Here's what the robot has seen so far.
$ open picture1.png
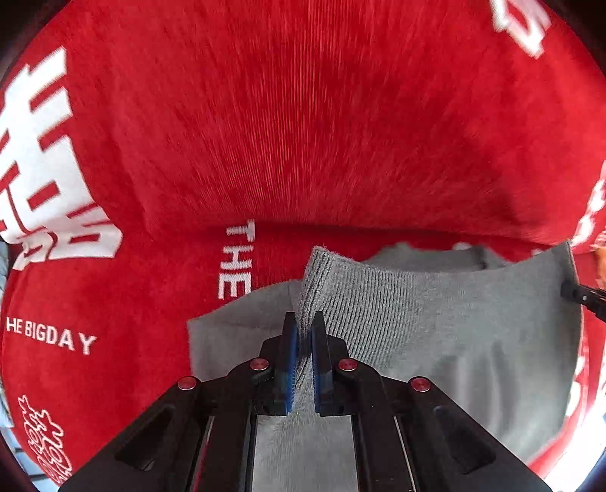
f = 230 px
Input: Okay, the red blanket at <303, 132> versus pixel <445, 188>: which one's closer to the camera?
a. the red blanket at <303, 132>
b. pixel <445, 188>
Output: a
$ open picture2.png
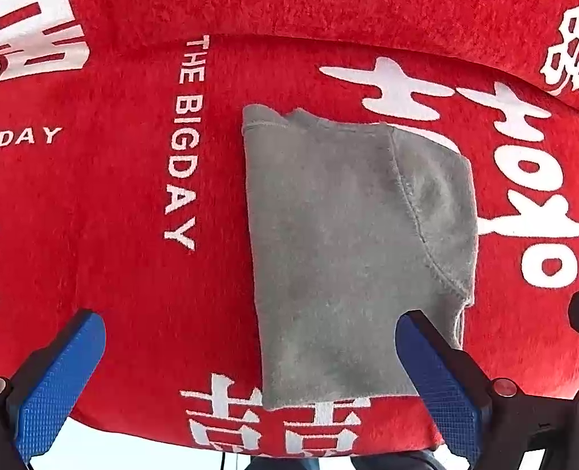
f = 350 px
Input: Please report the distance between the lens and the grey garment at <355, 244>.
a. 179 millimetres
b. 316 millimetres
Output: b
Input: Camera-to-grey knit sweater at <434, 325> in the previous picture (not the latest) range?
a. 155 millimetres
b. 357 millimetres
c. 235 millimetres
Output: a
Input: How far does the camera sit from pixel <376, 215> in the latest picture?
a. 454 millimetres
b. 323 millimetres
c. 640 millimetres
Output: b
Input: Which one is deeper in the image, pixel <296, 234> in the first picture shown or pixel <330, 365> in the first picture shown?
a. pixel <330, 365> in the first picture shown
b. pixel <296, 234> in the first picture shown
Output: b
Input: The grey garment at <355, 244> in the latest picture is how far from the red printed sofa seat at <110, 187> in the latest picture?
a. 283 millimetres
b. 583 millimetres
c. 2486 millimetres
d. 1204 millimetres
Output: a
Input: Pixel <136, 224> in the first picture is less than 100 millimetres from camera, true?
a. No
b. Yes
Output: a
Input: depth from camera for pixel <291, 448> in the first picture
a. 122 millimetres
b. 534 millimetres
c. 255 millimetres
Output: a
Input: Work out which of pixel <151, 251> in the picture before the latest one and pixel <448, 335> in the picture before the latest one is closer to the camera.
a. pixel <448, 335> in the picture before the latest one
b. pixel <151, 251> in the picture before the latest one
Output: a
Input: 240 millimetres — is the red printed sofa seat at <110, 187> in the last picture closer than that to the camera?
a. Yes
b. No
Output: b
